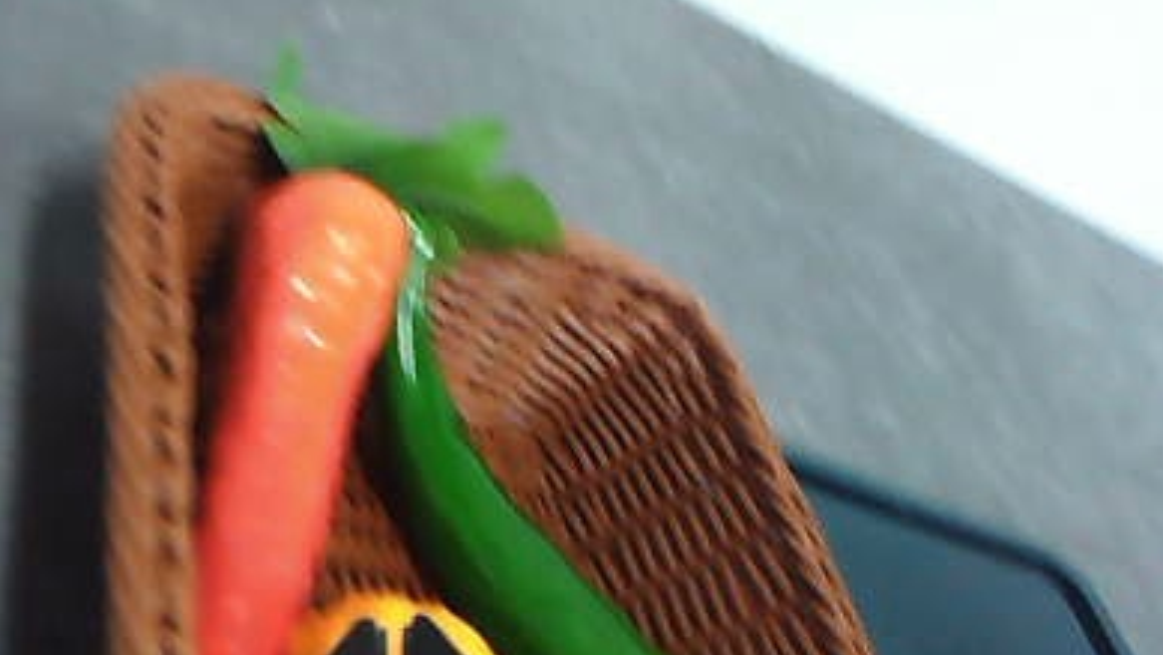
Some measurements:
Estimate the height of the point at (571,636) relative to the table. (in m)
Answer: 0.039 m
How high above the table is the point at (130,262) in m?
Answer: 0.063 m
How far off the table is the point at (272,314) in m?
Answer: 0.055 m
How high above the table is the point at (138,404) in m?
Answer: 0.063 m
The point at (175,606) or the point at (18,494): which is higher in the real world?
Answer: The point at (175,606)
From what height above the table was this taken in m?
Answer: 0.234 m
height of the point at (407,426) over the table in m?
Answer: 0.034 m
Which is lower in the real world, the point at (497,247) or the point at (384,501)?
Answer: The point at (384,501)
